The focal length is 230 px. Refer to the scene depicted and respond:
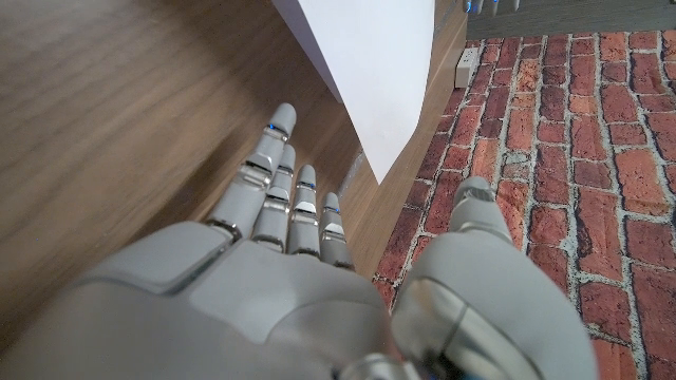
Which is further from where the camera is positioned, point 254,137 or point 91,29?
point 254,137

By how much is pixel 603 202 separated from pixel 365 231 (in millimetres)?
478

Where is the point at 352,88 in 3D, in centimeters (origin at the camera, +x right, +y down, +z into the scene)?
(0.8, -7.8, 18.0)

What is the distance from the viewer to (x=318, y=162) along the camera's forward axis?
0.913 feet

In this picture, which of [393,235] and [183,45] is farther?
[393,235]

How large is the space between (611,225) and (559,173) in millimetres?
137

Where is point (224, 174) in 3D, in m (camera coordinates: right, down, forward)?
(-0.092, -0.017, 0.183)

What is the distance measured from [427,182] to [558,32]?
1.67 m

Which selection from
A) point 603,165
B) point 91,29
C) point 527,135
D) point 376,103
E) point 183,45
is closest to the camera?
point 91,29

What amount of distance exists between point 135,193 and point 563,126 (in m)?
0.88

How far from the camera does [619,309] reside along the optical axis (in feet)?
1.21

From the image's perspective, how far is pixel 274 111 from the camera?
211mm

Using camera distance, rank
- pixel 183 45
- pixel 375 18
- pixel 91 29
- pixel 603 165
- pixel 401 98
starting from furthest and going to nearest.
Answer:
pixel 603 165, pixel 401 98, pixel 375 18, pixel 183 45, pixel 91 29

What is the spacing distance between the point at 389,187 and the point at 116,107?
429mm

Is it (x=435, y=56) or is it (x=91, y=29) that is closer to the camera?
(x=91, y=29)

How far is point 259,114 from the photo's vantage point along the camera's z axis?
0.653ft

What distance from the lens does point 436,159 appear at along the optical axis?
2.198ft

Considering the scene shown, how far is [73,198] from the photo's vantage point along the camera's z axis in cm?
11.8

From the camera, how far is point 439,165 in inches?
25.77

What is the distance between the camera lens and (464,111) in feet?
2.52

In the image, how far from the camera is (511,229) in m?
0.49

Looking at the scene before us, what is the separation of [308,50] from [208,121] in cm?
11.9

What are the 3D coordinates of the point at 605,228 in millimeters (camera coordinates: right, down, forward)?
(493, 53, 439)
